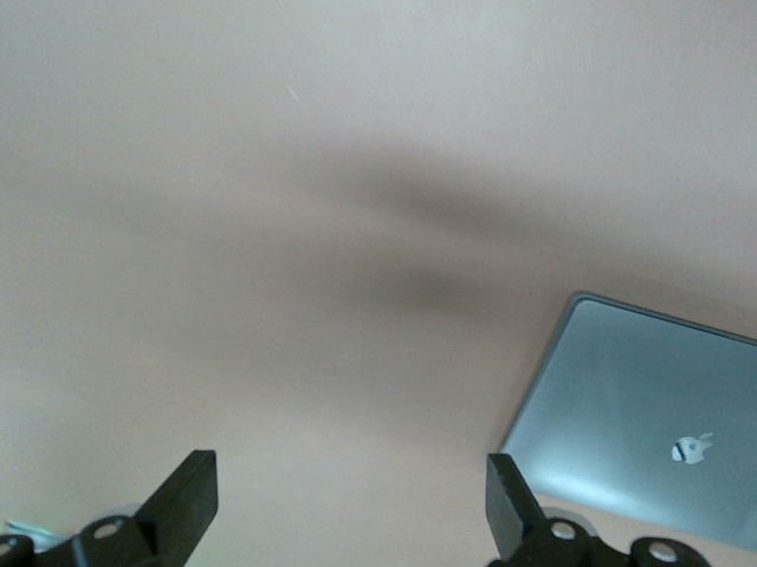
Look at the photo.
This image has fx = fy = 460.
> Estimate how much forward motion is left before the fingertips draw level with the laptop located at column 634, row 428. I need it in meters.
0.242
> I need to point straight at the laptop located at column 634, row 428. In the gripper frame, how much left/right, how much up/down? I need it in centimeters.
23.9 right and 8.6 down
